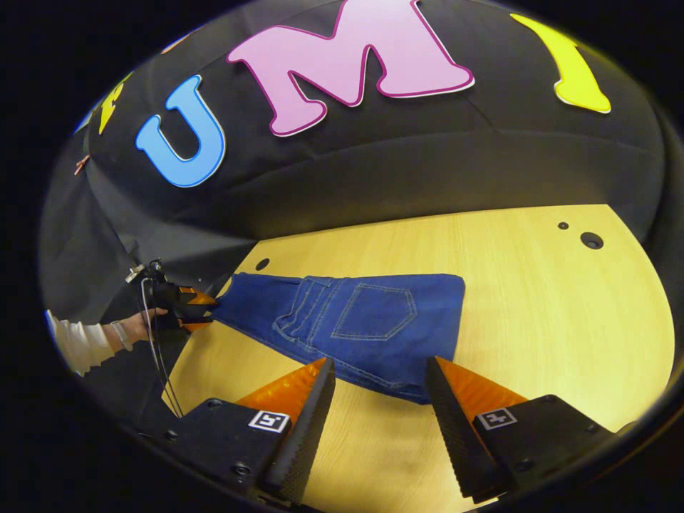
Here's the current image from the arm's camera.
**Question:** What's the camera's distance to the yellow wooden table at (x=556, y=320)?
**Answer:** The camera is 21.0 cm from the yellow wooden table at (x=556, y=320).

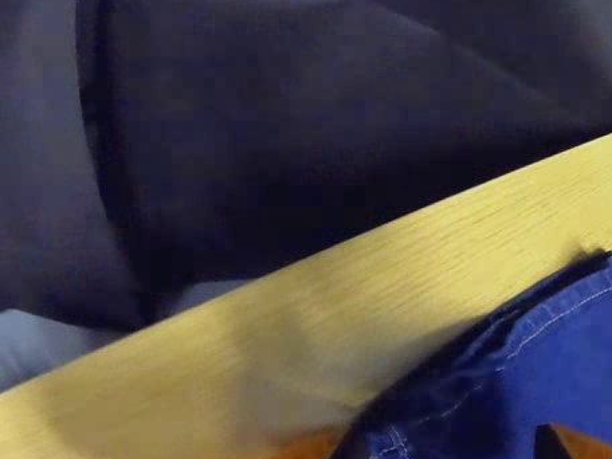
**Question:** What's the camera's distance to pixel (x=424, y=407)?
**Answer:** The camera is 14.1 cm from pixel (x=424, y=407).

